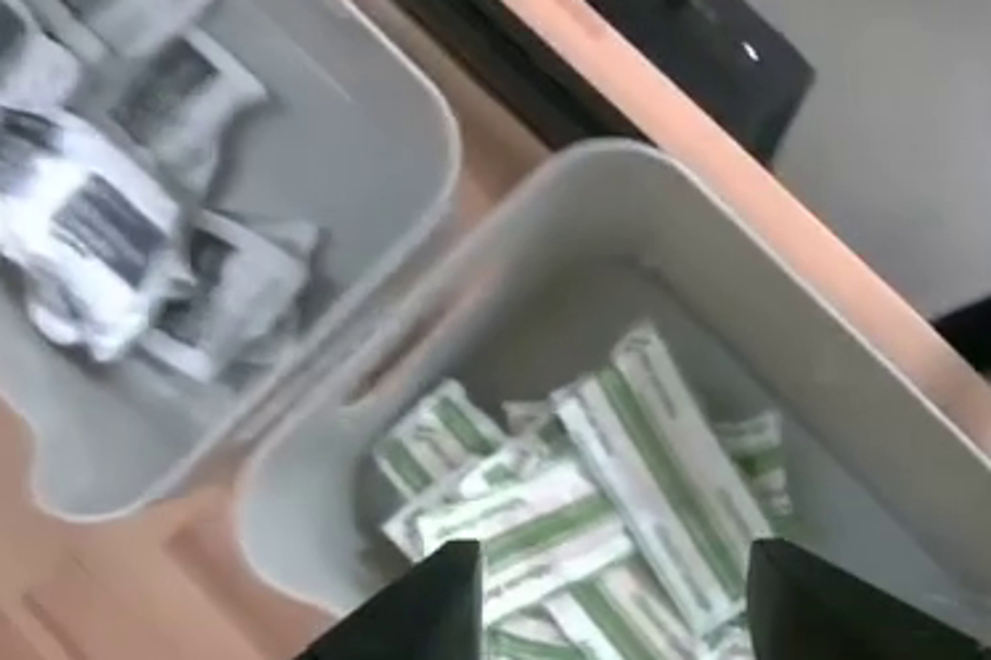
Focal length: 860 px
Which way must the camera pan, left or right, for the green-striped strip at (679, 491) to leave the frame without ever passing the middle?
1: left 2: right
1: left

Pushing the green-striped strip from its right side in the image, would it travel toward the edge or the middle of the photo?
1: the edge 2: the middle
2: the middle

